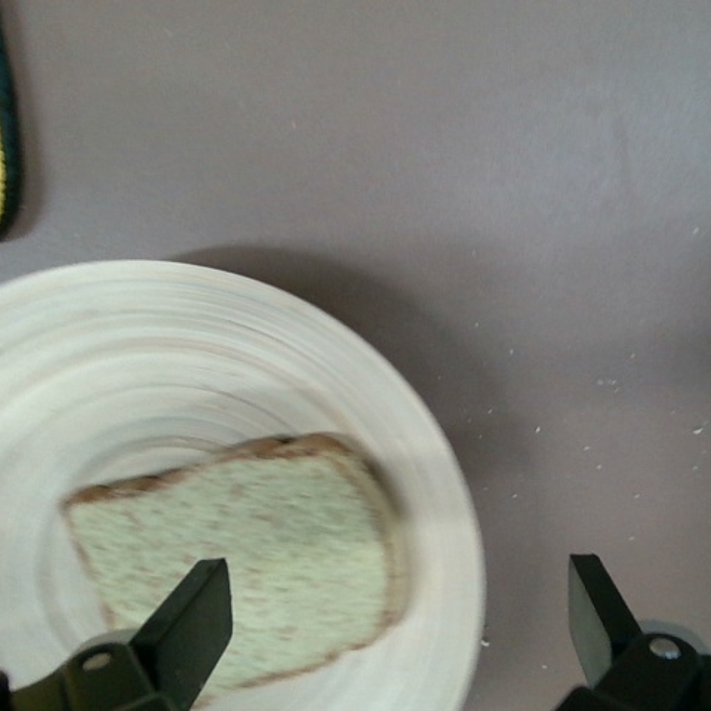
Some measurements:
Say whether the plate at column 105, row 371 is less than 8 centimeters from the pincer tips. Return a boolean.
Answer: false
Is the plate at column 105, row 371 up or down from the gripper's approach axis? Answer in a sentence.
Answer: In the gripper frame, the vertical direction toward the plate at column 105, row 371 is up.
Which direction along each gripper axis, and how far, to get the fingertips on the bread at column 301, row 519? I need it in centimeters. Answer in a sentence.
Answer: Using the gripper's own axes, the move from the fingertips to the bread at column 301, row 519 is 4.8 centimeters to the left, 2.1 centimeters down and 8.5 centimeters forward.
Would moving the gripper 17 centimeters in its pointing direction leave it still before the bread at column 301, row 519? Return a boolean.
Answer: false
